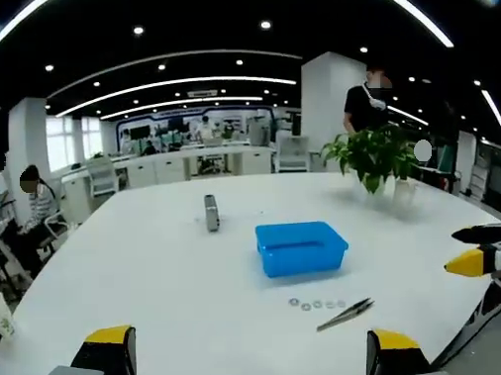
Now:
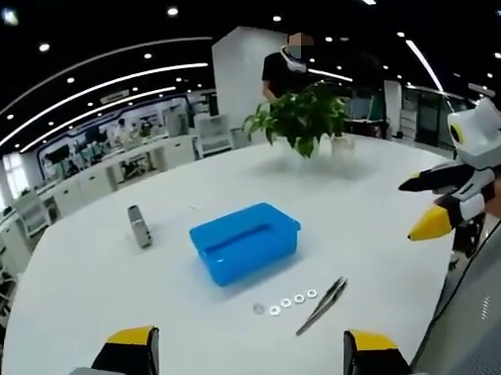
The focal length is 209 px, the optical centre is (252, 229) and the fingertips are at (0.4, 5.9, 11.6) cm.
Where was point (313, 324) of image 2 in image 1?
[334, 326]
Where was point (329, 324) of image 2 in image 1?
[347, 330]
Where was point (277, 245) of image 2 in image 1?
[325, 258]
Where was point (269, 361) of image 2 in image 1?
[289, 344]
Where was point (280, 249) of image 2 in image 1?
[327, 262]
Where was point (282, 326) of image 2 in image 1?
[309, 321]
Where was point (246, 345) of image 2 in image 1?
[274, 327]
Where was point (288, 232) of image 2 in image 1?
[337, 249]
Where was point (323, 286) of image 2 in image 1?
[352, 300]
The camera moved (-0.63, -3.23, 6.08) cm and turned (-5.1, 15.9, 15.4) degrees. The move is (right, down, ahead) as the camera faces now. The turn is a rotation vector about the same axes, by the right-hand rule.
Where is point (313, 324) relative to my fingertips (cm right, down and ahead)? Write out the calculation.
Match in image 1: (334, 326)
Lens distortion: noticeable, but triangulation still works here
Without the rotation = (334, 326) rotated by (5.1, -15.9, -15.4) degrees = (289, 283)
Disparity in y = 283 - 324 = -41 px
Pixels from centre = 283 - 229 = 54 px
Depth = (focal length × move down - pixels from centre × move ahead) / disparity = (209 × (-3.23) - 54 × 6.08) / (-41) = (-675.07 - 328.32) / (-41) = -1003.39 / (-41) = 24.5 cm
Right of the camera ≈ 8.0 cm
Down from the camera ≈ 12.5 cm
Offset = (right, down, depth) - fingertips = (8.0, 12.5, 24.5) - (0.4, 5.9, 11.6) = (7.6, 6.6, 12.9) cm
Between the fingers? no
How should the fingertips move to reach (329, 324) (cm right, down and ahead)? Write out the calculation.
Match in image 1: (347, 330)
Lens distortion: noticeable, but triangulation still works here
Without the rotation = (347, 330) rotated by (5.1, -15.9, -15.4) degrees = (300, 282)
Disparity in y = 282 - 324 = -42 px
Pixels from centre = 282 - 229 = 53 px
Depth = (focal length × move down - pixels from centre × move ahead) / disparity = (209 × (-3.23) - 53 × 6.08) / (-42) = (-675.07 - 322.24) / (-42) = -997.31 / (-42) = 23.7 cm
Right of the camera ≈ 9.9 cm
Down from the camera ≈ 12.2 cm
Offset = (right, down, depth) - fingertips = (9.9, 12.2, 23.7) - (0.4, 5.9, 11.6) = (9.5, 6.3, 12.1) cm
Between the fingers? no
